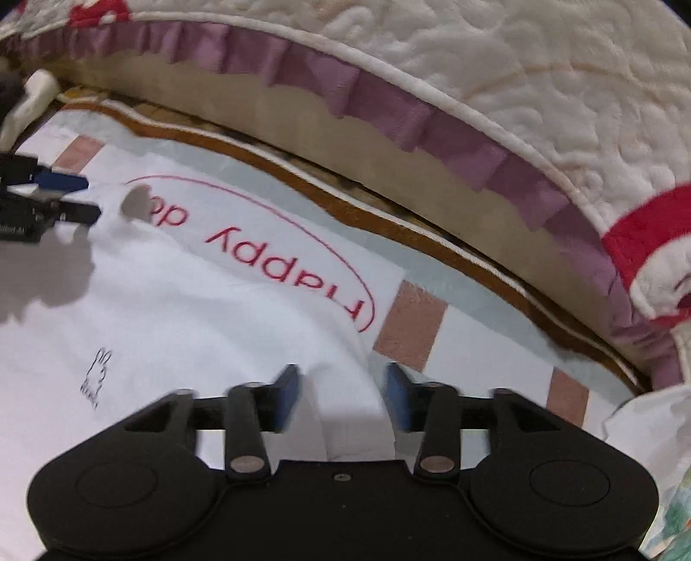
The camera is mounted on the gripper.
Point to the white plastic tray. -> No white plastic tray in view.
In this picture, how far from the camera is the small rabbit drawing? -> 6.2 inches.
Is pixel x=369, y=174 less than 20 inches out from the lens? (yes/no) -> Yes.
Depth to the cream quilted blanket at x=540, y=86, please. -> 5.4 inches.
